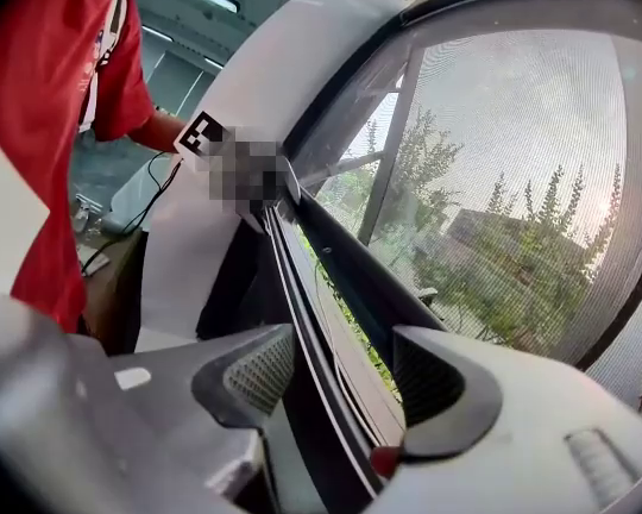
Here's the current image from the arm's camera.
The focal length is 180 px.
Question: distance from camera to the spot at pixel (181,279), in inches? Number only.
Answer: 21.2

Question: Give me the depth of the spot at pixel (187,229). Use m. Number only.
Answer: 0.463

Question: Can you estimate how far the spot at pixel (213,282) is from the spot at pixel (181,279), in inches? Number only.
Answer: 4.3

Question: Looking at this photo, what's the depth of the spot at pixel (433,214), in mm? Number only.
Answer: 403

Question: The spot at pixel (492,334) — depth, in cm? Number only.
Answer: 27.3

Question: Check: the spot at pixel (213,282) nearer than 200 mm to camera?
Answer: No.

